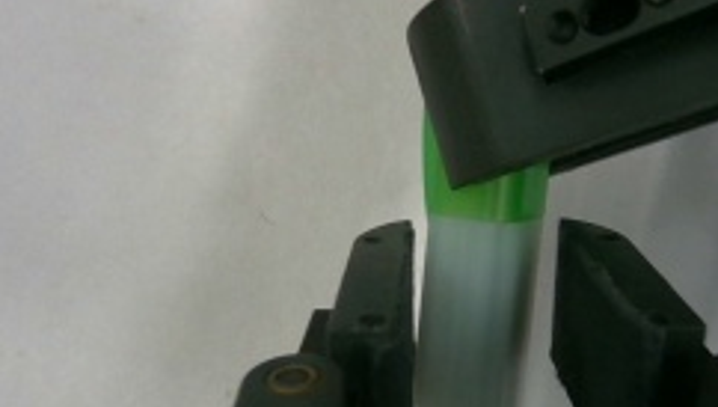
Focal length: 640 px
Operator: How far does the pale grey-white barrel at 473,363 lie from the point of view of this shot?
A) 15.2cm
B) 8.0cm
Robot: B
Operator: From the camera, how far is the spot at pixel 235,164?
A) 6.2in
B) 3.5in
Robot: A
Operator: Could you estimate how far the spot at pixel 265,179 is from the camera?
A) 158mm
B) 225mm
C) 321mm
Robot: A
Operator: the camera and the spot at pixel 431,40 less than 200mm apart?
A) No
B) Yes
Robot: B
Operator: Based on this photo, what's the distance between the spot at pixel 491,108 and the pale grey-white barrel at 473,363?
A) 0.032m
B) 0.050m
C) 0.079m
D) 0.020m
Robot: A
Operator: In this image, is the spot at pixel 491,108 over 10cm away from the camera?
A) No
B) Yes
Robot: A
